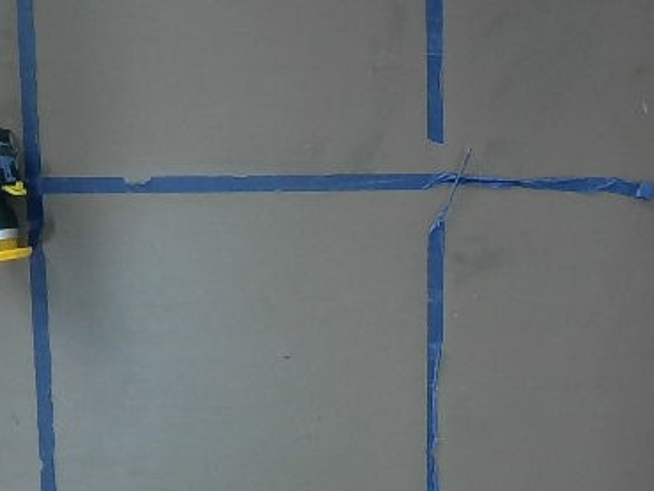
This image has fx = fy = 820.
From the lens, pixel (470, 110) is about 19.2 inches away.
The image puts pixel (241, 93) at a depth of 19.4 inches.
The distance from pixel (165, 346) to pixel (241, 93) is 6.4 inches.
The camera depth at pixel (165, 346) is 20.3 inches.
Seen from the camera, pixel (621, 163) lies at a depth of 19.1 inches.
